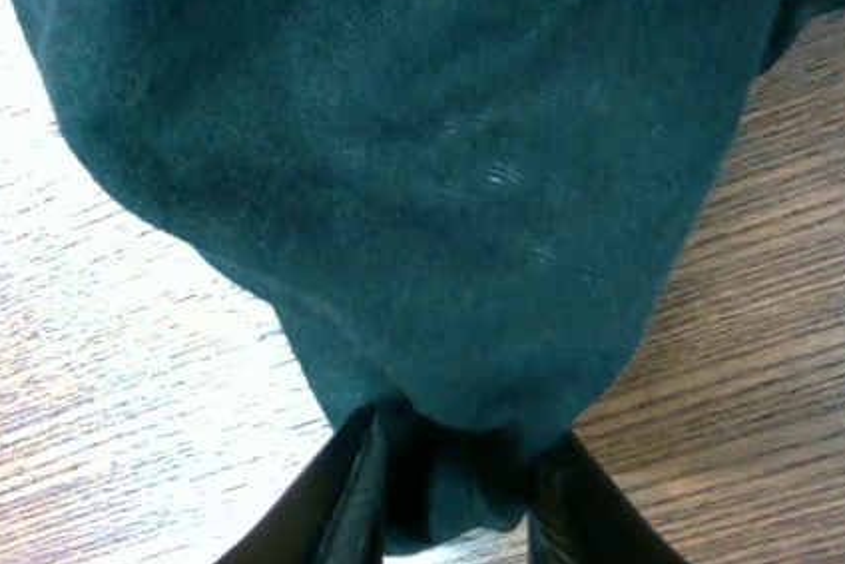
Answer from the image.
Input: What is the vertical displacement of the dark shirt at (423, 150) from the gripper axis in the tool frame, in millimeters?
Output: 43 mm up
Input: How far does the dark shirt at (423, 150) lie from the point of view of this shot, in millimeters?
Output: 80 mm
Input: Sideways adjustment for the dark shirt at (423, 150), in millimeters?
Output: 4 mm left
